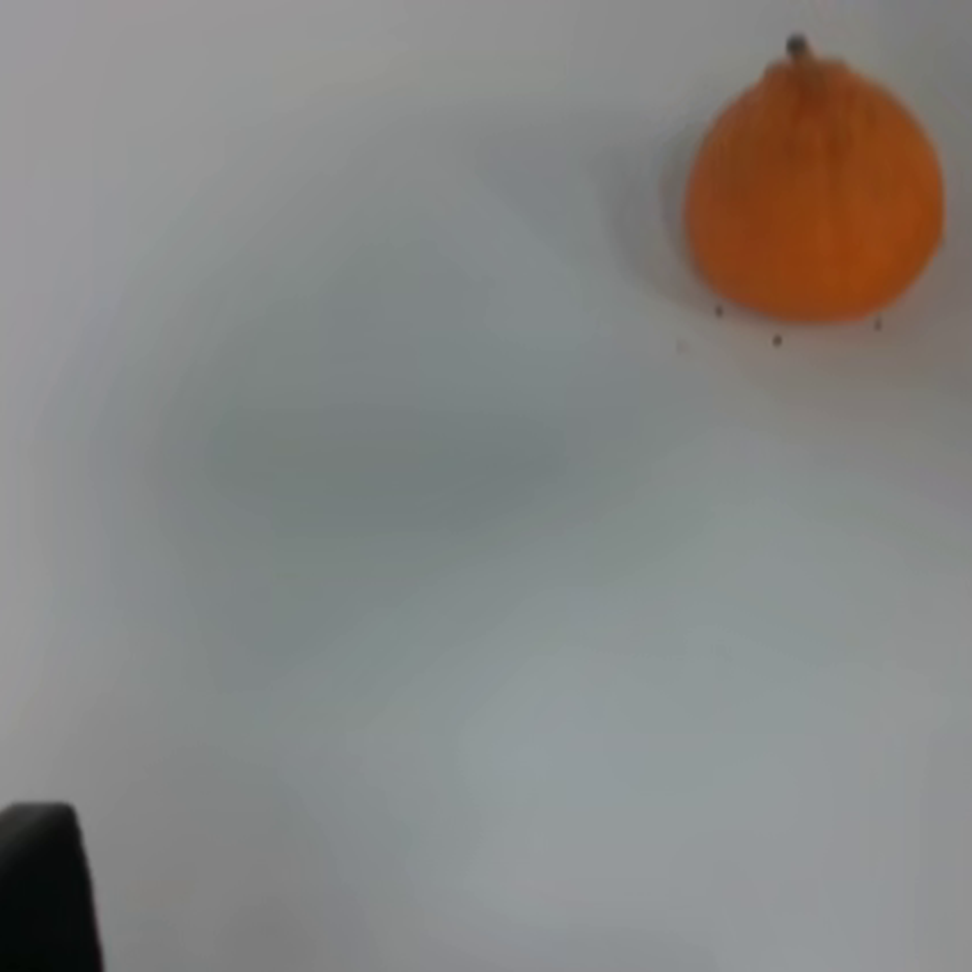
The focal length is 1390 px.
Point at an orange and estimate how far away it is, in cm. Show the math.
Location: (817, 189)
Edges: (721, 296), (905, 107)
Span in pixels = sqrt((905 - 721)^2 + (296 - 107)^2) = 264 px
True span: about 8.1 cm
Distance = focal length * true span / span in pixels = 1390 * 8.1 / 264 = 42.6 cm
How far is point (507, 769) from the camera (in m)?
0.40
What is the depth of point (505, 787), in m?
0.40
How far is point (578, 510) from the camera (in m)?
0.44
